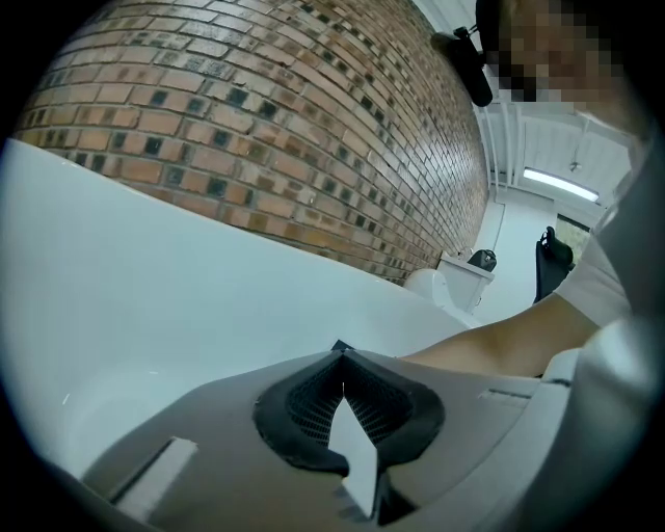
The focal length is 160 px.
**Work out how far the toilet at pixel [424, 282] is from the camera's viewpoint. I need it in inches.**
It's roughly 30.3 inches from the lens.

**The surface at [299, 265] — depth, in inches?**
Roughly 17.7 inches from the viewpoint.

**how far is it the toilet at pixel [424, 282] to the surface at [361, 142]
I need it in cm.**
Close to 71.5 centimetres.

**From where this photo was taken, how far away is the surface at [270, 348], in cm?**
42.3 centimetres.

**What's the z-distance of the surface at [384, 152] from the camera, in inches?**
Roughly 20.7 inches.

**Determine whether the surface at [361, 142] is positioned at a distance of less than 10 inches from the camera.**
No.

